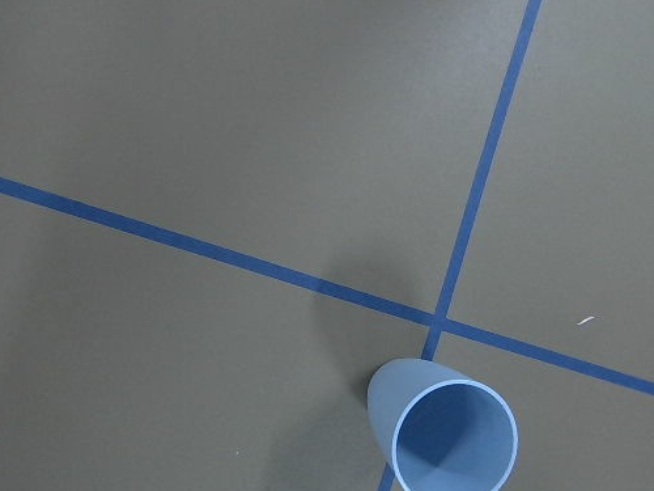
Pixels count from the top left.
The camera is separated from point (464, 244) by 46.6 cm.
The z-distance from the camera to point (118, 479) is 42.6 cm.
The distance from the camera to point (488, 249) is 47.0 cm.
